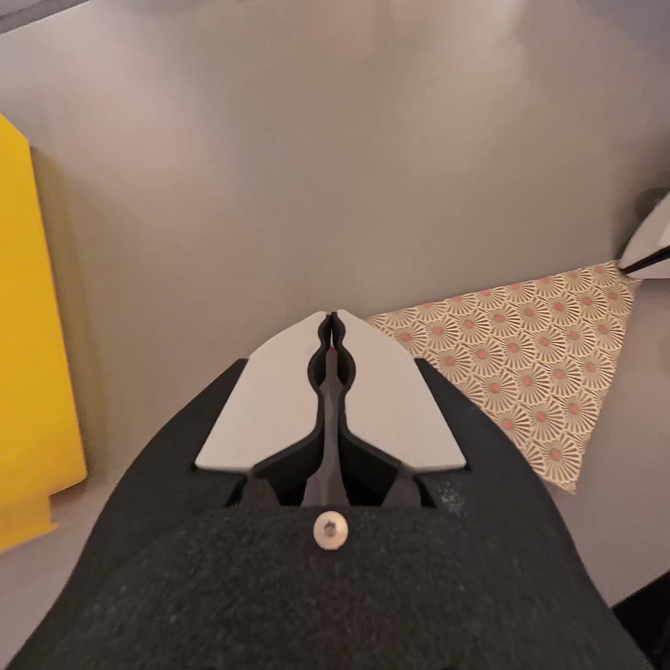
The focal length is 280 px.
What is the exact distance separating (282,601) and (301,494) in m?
0.117

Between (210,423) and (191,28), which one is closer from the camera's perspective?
(210,423)

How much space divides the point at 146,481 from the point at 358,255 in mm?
159

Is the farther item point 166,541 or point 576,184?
point 576,184

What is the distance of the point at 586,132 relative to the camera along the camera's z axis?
19.8cm

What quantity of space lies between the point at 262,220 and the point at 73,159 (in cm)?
16.4

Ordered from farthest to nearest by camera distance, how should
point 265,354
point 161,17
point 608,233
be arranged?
point 161,17 → point 608,233 → point 265,354

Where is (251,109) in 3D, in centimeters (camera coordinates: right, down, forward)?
(-6.6, -17.8, 22.1)

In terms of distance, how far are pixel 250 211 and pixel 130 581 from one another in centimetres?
20.0

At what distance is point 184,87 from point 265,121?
0.081 m

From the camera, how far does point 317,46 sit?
0.769 ft

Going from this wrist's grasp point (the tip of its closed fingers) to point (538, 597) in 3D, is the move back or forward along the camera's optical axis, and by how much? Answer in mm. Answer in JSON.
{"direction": "back", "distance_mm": 101}

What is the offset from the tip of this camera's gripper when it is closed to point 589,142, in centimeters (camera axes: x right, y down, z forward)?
(17.8, -12.4, 5.2)

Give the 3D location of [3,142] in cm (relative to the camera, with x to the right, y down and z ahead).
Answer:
(-22.8, -13.2, 19.3)

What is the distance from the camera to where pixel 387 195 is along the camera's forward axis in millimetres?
194

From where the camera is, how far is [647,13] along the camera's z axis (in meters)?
0.223

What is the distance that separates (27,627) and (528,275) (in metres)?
0.329

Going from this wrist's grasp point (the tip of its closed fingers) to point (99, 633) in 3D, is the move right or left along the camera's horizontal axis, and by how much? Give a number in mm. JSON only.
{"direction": "left", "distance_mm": 31}

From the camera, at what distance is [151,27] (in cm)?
25.2

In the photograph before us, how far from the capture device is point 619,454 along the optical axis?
0.477 ft

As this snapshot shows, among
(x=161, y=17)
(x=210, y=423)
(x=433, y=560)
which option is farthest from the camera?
(x=161, y=17)

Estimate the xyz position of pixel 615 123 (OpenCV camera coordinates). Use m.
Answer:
(0.198, -0.149, 0.198)

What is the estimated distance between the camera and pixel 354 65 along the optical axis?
0.227 metres

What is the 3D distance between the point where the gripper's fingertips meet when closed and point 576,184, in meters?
0.191

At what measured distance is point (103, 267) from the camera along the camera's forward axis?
19.1 cm

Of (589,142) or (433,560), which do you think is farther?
(589,142)

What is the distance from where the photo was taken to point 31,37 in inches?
10.12
